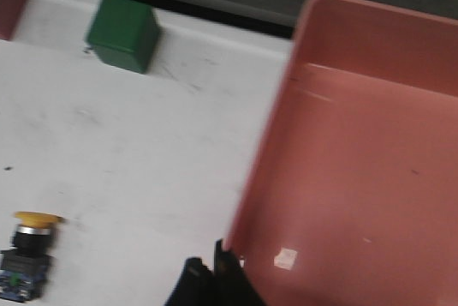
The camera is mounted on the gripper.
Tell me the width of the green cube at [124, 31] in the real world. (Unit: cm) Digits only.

6.1

